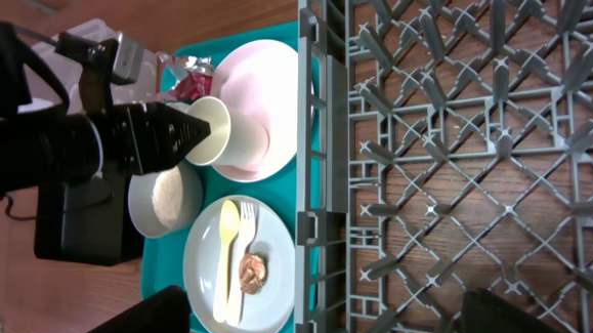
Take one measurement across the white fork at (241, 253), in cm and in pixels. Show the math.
Actual size ≈ 16.1 cm
Edge pixels: (232, 324), (249, 203)
Apparent size = sqrt((249 - 232)^2 + (324 - 203)^2) = 122 px
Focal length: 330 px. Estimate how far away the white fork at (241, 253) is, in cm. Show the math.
Depth = focal length * actual size / apparent size = 330 * 16.1 / 122 = 43.5 cm
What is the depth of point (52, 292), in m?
0.65
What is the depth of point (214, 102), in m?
0.36
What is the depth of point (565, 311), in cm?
27.1
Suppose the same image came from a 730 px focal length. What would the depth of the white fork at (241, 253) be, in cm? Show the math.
Depth = focal length * actual size / apparent size = 730 * 16.1 / 122 = 96.3 cm
